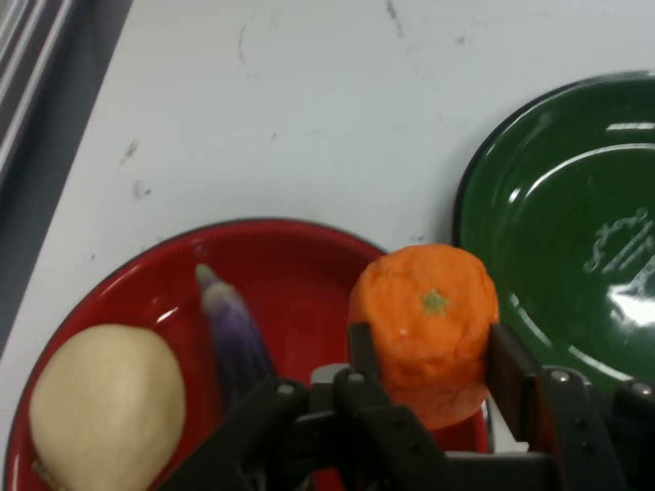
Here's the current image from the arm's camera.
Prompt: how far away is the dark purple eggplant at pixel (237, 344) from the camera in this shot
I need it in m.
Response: Close to 0.323 metres.

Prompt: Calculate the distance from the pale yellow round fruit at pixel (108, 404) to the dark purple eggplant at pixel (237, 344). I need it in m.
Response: roughly 0.068 metres

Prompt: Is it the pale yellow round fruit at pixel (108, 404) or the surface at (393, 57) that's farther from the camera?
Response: The farther one is the surface at (393, 57).

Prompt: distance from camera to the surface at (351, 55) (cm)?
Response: That's 45.0 centimetres.

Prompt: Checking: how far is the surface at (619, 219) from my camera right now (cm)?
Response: The depth is 36.1 centimetres.

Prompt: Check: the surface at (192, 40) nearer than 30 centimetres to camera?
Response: no

